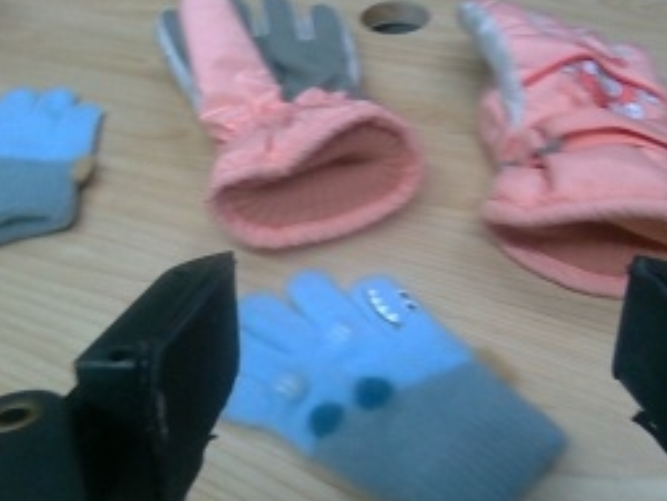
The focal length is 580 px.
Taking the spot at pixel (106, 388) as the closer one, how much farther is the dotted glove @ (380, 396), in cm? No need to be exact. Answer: Approximately 14 cm
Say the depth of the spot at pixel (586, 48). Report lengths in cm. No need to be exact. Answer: Approximately 28 cm
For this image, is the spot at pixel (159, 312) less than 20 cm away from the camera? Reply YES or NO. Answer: YES
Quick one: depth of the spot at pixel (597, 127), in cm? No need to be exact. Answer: Approximately 23 cm
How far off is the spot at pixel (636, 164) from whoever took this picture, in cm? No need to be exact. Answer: Approximately 22 cm
